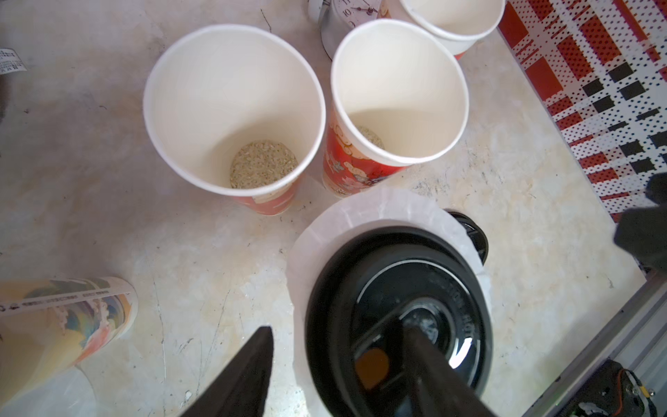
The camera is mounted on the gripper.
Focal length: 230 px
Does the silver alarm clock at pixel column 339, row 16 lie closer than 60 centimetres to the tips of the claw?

Yes.

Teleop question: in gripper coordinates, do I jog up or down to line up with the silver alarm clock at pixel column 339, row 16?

Up.

